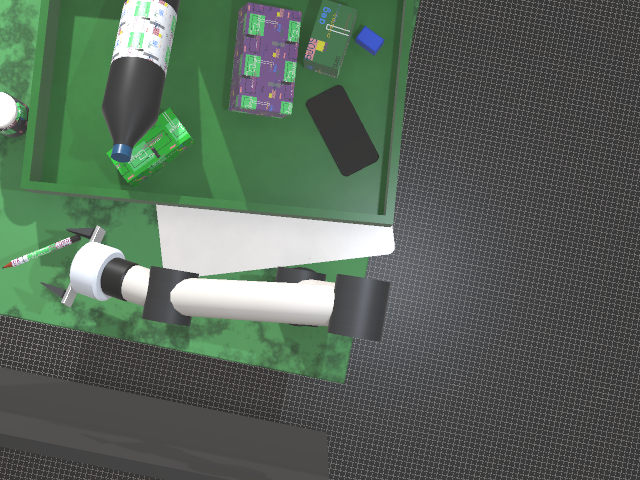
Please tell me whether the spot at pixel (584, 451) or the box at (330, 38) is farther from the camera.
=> The spot at pixel (584, 451).
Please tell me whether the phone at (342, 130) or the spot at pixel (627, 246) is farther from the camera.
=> The spot at pixel (627, 246).
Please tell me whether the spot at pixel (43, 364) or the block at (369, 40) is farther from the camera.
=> The spot at pixel (43, 364).
